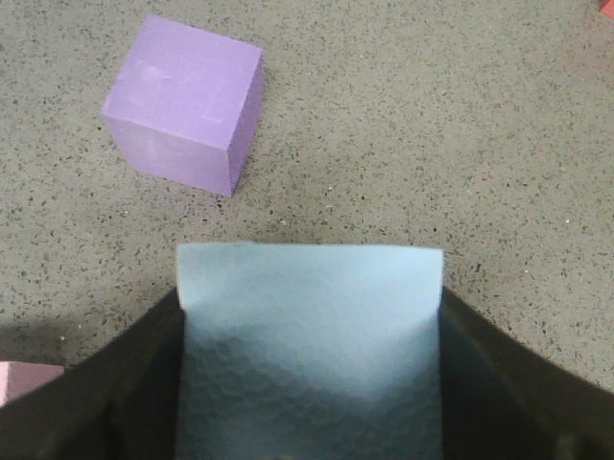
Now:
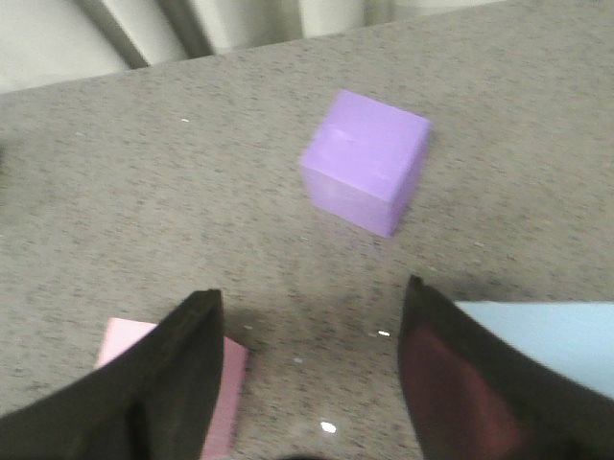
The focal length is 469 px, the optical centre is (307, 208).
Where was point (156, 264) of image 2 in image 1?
out of view
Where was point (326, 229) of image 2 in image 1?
[154, 196]
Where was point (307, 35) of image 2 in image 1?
out of view
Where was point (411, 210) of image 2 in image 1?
[254, 161]
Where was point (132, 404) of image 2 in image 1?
on the gripper
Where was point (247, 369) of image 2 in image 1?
hidden
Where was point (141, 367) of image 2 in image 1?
on the gripper
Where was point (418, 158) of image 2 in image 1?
[252, 96]
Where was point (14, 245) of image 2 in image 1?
out of view
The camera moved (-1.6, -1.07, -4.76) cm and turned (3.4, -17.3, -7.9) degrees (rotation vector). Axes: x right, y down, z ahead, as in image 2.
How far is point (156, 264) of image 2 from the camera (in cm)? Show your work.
Same point in image 1: out of view, so can't triangulate
Depth by eye ≈ 32.7 cm
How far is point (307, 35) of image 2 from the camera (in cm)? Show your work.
Same point in image 1: out of view, so can't triangulate
Depth by eye ≈ 40.5 cm
